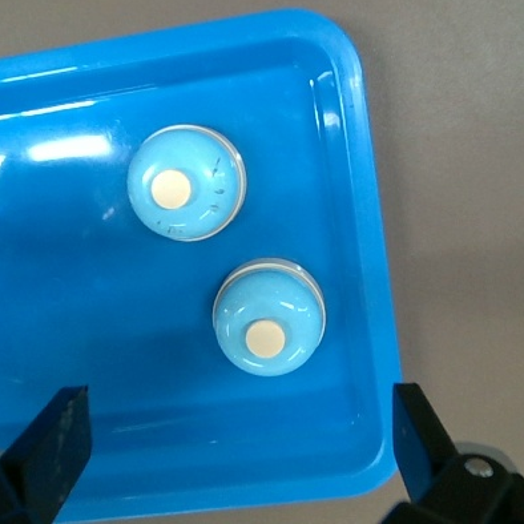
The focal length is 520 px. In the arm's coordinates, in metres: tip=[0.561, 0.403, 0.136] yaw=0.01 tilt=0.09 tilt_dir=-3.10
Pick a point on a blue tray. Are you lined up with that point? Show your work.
Blue tray: pixel (65, 291)
Spot straight below the gripper: (270, 297)
Offset right in the picture ≈ -0.128 m
Offset up in the picture ≈ -0.008 m
Picture right, in the arm's axes = (cos(yaw), sin(yaw)) = (cos(0.01), sin(0.01)) = (1.000, 0.010)
Picture up, in the arm's axes = (-sin(yaw), cos(yaw)) = (-0.010, 1.000)
Move = offset right * picture right + offset up * picture up = -0.128 * (1.000, 0.010) + (-0.008) * (-0.010, 1.000) = (-0.128, -0.009) m
Goal = tip + move = (0.561, 0.403) + (-0.128, -0.009) = (0.433, 0.394) m
Length of the move = sqrt((-0.128)^2 + (-0.009)^2) = 0.128 m
Lined up (within 0.02 m)? 0.128 >= 0.02, so no
